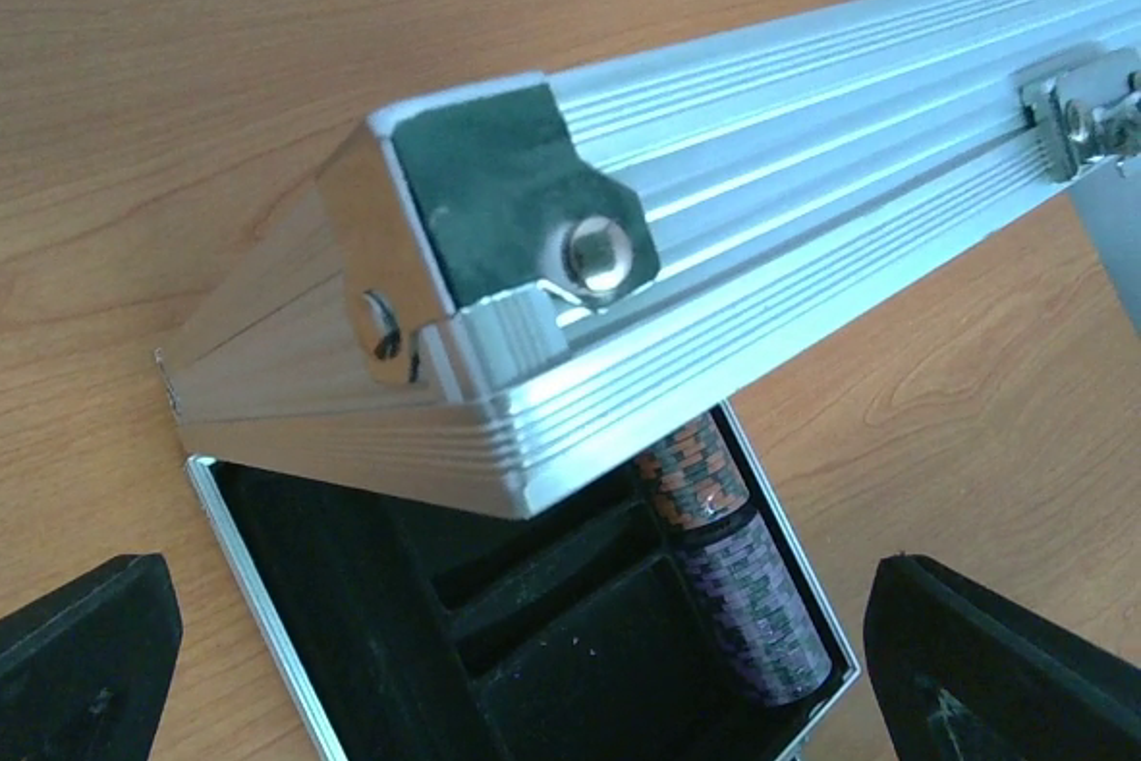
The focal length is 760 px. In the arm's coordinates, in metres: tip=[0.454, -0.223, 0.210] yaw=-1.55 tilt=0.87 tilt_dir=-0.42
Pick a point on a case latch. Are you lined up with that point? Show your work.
Case latch: at (1084, 112)
Where the gripper would land, going straight down: (279, 593)
Offset right in the image ≈ 0.057 m
Offset up in the image ≈ 0.060 m
Image right, in the arm's axes = (cos(yaw), sin(yaw)) = (cos(-1.55), sin(-1.55)) = (0.021, -1.000)
Image up, in the arm's axes = (-sin(yaw), cos(yaw)) = (1.000, 0.021)
Move = offset right · image right + offset up · image up = 0.057 · (0.021, -1.000) + 0.060 · (1.000, 0.021) = (0.061, -0.056) m
Goal = tip + move = (0.454, -0.223) + (0.061, -0.056) = (0.515, -0.279) m
Distance to move = √(0.061² + (-0.056)²) = 0.083 m
Lined up (within 0.02 m)? 0.083 ≥ 0.02, so no
